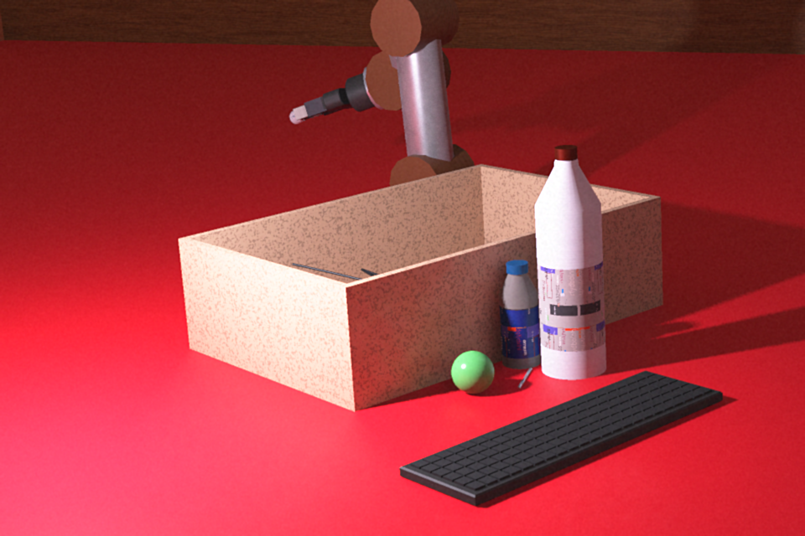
### Tell me how far into the scene the bottle located at (x=519, y=318) sits, measured from the camera. Use a full sentence.
The bottle located at (x=519, y=318) sits 2.25 m from the camera.

### Depth reading at the ball located at (x=472, y=372)? Use a full sentence.
Along the camera's viewing axis, the ball located at (x=472, y=372) is 2.15 m out.

### how far away is the keyboard located at (x=558, y=437) from the camera in this shot
Use a full sentence.
The keyboard located at (x=558, y=437) lies at roughly 1.97 m from the camera.

### Is it the case that the spot at (x=352, y=347) is closer to the camera than the spot at (x=370, y=244)?
yes

### which is deeper the spot at (x=20, y=151) or the spot at (x=511, y=420)
Use a full sentence.
Between the spot at (x=20, y=151) and the spot at (x=511, y=420), the more distant from the lens is the spot at (x=20, y=151).

### i need the depth for the spot at (x=529, y=358)
Use a full sentence.
In this image, the depth of the spot at (x=529, y=358) is roughly 2.26 m.

### Which one is deeper in the image, the spot at (x=385, y=169) or the spot at (x=96, y=1)? Use a full sentence.
Comparing the spot at (x=96, y=1) with the spot at (x=385, y=169), the object at greater depth is the spot at (x=96, y=1).

